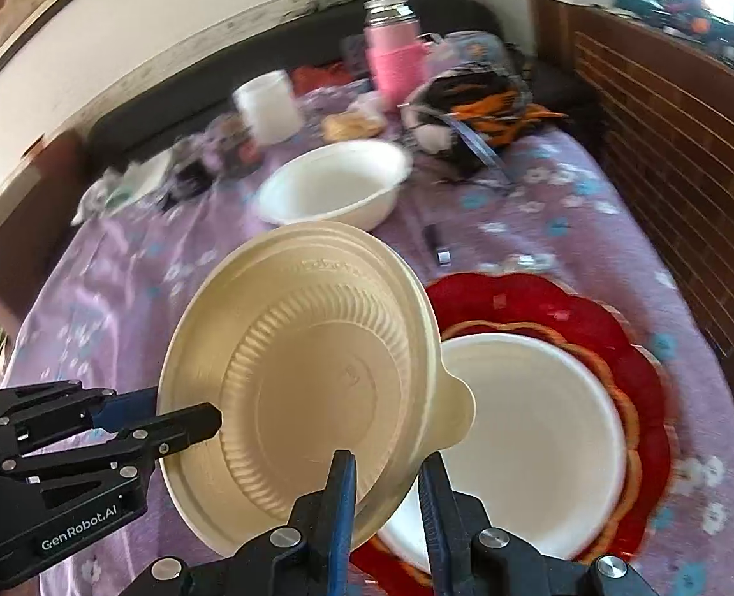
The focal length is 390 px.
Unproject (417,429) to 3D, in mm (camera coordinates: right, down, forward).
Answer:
(15, 39, 110)

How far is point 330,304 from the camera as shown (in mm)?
181

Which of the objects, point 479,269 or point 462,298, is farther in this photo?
point 479,269

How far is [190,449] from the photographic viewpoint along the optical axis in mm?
162

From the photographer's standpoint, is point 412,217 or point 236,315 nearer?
point 236,315

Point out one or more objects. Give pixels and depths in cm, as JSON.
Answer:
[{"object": "lid", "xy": [312, 379], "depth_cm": 17.8}, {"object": "red plate", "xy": [612, 334], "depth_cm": 20.1}, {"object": "white plate", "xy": [529, 443], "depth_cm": 19.0}, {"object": "pink flask", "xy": [395, 54], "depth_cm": 47.7}]

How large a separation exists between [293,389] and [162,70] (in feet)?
6.41

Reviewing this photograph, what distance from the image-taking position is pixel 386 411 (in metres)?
0.15

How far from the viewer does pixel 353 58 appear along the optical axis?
0.58 metres

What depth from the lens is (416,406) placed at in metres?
0.11

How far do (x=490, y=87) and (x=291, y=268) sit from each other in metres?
0.36

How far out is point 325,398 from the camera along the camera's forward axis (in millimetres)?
172

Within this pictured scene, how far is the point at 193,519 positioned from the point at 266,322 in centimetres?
10.2

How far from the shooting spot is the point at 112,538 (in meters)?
0.23

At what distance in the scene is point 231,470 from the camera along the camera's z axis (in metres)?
0.17

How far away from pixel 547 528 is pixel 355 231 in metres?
0.16

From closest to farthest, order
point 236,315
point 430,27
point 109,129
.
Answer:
point 236,315
point 430,27
point 109,129

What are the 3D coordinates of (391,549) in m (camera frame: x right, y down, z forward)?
(0.010, 0.113, 0.151)
